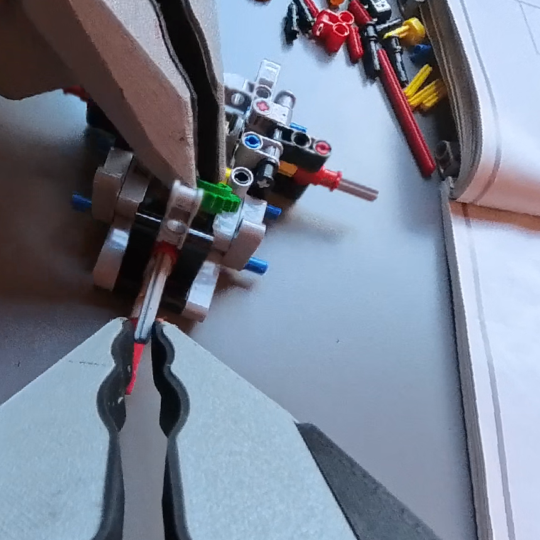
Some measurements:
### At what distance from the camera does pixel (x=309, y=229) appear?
~21.2 cm.

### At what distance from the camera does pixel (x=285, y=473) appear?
~8.3 cm.

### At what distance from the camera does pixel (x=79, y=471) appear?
~7.4 cm.

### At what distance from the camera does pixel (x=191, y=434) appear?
~8.7 cm.

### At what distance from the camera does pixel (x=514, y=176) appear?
~23.2 cm.

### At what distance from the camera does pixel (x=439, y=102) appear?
~26.8 cm.

